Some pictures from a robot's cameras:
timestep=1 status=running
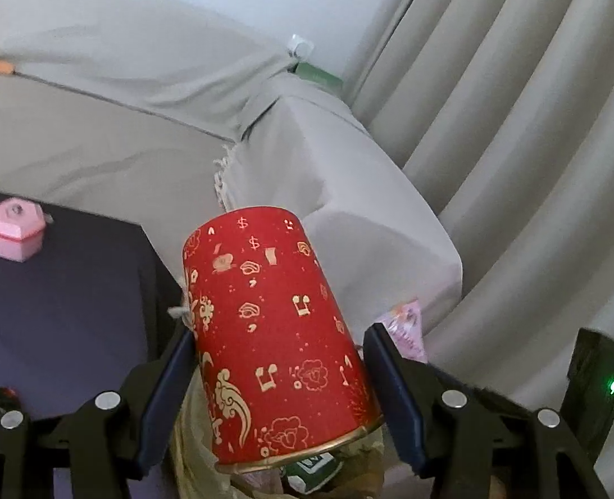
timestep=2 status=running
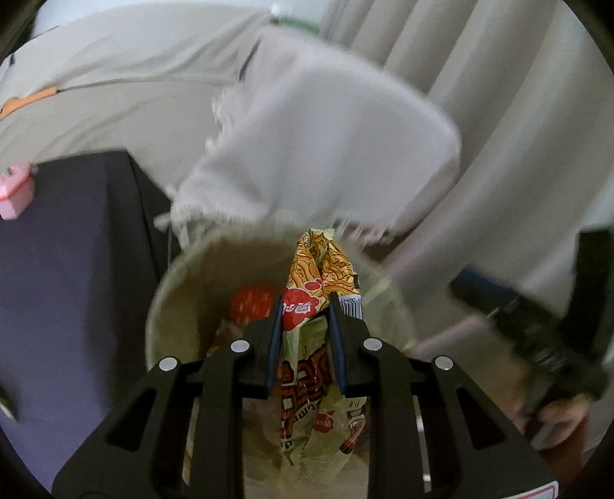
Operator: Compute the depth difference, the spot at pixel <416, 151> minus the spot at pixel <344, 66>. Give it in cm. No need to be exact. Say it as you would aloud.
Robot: nine centimetres
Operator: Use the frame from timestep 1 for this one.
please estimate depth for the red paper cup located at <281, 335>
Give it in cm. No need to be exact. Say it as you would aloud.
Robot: ten centimetres
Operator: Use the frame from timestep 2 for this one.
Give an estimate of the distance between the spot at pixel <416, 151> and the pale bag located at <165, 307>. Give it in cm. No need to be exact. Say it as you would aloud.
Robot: thirty-three centimetres
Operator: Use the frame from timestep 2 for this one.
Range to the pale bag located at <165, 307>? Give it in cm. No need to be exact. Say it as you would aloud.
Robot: thirteen centimetres
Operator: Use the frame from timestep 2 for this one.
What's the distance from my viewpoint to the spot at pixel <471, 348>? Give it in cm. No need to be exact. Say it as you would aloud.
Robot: twenty-seven centimetres
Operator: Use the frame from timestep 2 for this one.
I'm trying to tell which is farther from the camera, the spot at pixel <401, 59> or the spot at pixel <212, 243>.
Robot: the spot at pixel <401, 59>
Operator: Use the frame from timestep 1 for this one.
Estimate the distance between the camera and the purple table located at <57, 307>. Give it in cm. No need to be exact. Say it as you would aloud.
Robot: twenty-five centimetres
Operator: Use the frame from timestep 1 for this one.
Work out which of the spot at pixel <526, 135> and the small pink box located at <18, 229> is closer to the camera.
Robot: the small pink box located at <18, 229>
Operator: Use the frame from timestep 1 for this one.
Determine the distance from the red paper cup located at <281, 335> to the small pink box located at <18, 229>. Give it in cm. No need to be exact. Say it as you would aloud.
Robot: thirty-one centimetres
